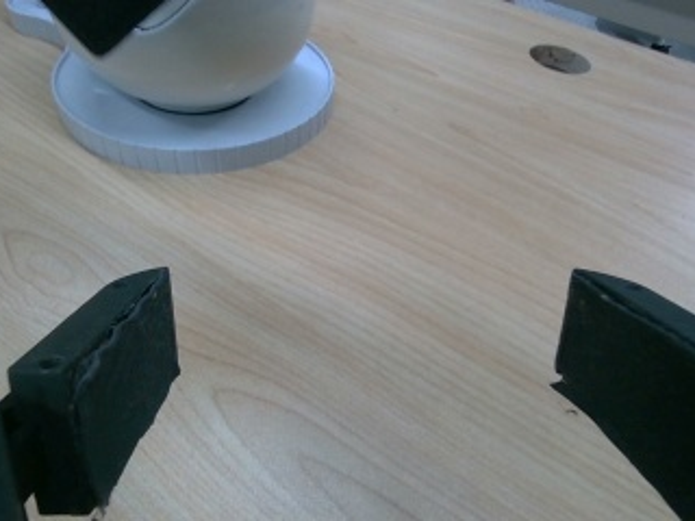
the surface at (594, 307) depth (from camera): 8 centimeters
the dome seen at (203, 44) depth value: 20 centimeters
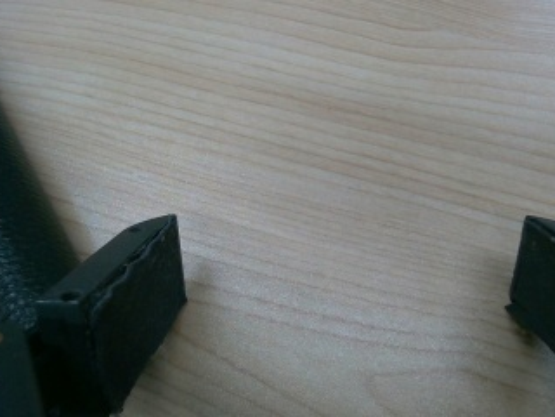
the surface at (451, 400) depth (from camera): 8 centimeters
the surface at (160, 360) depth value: 9 centimeters
